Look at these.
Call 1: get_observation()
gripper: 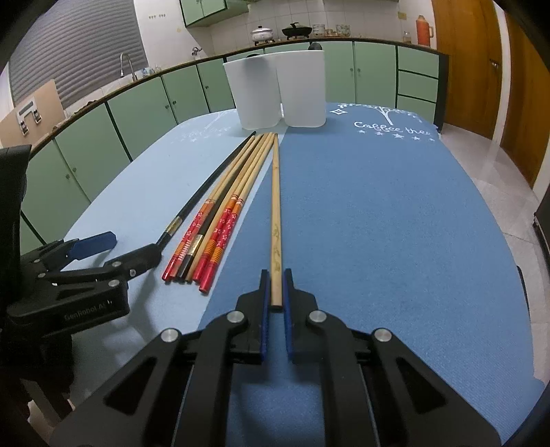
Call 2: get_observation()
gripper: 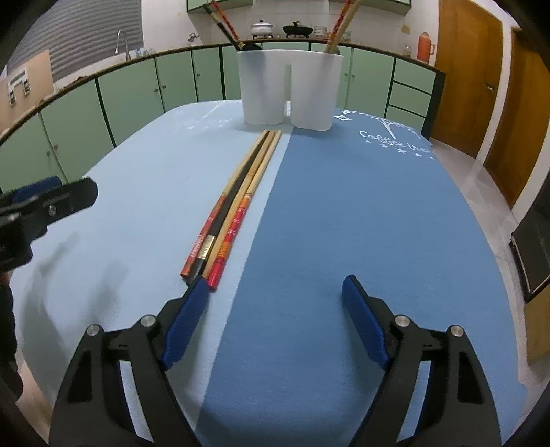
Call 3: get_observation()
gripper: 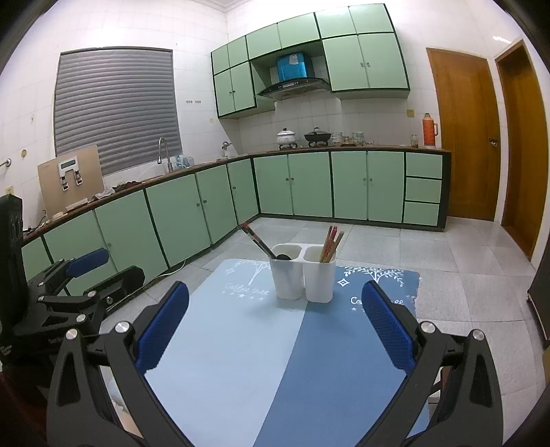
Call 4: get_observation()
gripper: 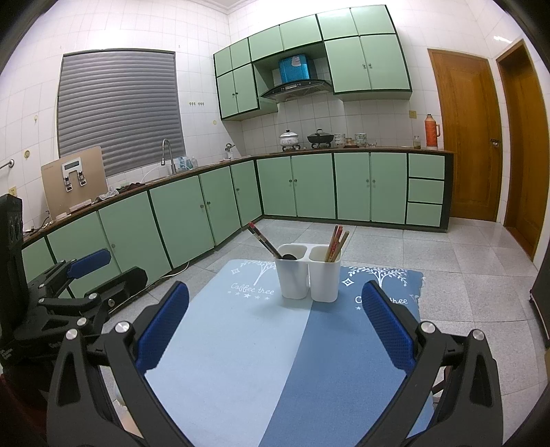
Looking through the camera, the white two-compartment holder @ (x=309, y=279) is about 47.2cm away.
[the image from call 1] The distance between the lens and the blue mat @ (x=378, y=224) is 14.7cm.
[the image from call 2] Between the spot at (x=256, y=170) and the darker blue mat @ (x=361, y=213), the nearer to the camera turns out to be the darker blue mat @ (x=361, y=213).
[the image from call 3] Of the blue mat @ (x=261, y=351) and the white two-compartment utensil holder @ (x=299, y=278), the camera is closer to the blue mat.
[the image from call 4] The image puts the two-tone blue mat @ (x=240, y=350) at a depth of 36.8cm.
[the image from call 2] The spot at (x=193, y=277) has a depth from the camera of 12.2cm.
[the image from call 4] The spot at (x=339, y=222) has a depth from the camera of 215.6cm.
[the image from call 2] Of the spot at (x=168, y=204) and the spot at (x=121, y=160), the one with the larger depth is the spot at (x=121, y=160).
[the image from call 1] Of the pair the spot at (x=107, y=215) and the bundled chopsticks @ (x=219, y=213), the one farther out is the spot at (x=107, y=215).
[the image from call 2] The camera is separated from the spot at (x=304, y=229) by 15.6cm.
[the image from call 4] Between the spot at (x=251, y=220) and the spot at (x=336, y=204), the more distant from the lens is the spot at (x=251, y=220).
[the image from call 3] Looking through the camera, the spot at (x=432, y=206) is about 155.2cm away.
